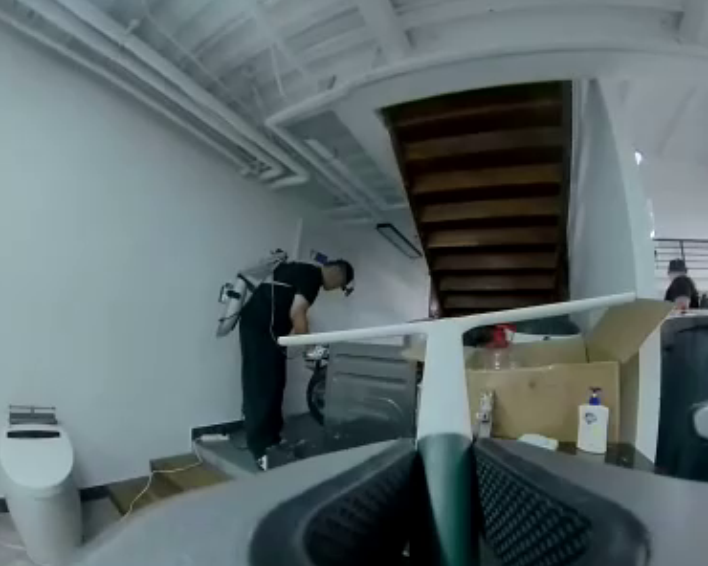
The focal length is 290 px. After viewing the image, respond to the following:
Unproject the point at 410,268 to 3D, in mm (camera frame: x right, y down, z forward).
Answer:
(1091, -291, 5623)

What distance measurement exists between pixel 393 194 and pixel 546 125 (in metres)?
1.99

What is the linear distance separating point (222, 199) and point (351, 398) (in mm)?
1971

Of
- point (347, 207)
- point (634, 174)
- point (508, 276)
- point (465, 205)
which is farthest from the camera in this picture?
point (347, 207)

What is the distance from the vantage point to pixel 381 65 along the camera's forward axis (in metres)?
1.53

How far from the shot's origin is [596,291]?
1.42 meters

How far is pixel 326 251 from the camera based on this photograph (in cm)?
363.8

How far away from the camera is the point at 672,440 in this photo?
2.088 feet

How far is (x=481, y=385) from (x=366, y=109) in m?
1.86

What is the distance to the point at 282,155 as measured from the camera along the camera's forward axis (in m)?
2.36

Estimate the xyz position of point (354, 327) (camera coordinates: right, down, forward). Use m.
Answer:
(0.002, 0.628, 4.084)

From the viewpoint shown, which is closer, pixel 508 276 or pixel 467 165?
pixel 467 165

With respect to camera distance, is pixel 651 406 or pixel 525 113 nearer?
pixel 651 406

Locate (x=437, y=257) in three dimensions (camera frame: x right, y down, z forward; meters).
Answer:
(0.819, -0.268, 2.803)

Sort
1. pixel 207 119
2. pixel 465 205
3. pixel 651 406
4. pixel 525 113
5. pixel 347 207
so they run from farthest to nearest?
pixel 347 207
pixel 465 205
pixel 207 119
pixel 525 113
pixel 651 406

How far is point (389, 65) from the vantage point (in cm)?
147.7

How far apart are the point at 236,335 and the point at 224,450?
945 millimetres

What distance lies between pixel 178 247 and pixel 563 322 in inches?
109.47

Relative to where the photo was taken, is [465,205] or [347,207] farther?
[347,207]

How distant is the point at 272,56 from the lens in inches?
64.92

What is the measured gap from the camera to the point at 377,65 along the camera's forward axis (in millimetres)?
1636

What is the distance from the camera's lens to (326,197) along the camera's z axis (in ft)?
11.53

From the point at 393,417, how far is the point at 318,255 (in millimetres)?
2509
